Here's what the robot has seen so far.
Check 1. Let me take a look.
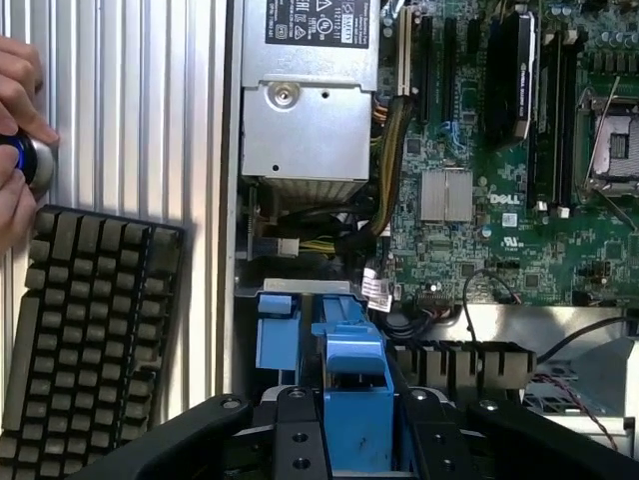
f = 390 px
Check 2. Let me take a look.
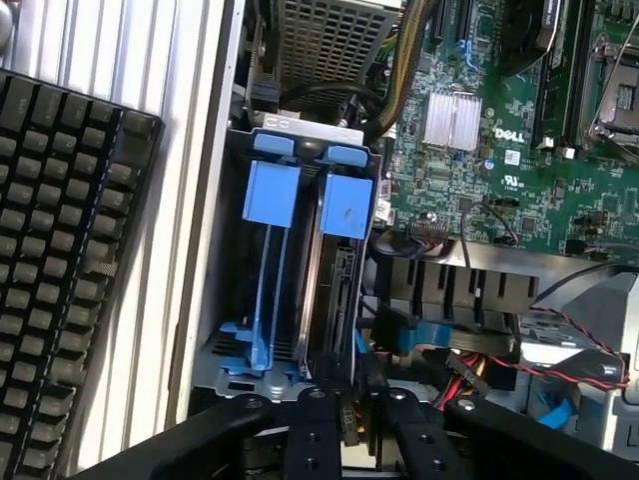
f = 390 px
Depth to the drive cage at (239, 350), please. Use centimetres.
20.7 centimeters.
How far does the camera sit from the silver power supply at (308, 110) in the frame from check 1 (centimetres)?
19.3 centimeters.
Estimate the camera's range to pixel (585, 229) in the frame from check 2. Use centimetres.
33.8 centimeters.
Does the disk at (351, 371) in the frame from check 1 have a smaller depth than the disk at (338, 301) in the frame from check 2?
Yes.
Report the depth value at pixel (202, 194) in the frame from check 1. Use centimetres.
36.3 centimeters.
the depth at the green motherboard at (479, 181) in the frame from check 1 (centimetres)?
34.3 centimeters.
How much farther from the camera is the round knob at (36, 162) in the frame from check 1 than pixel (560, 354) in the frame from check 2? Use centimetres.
8.7 centimeters.
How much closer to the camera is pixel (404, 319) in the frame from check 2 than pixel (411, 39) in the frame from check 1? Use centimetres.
12.1 centimeters.
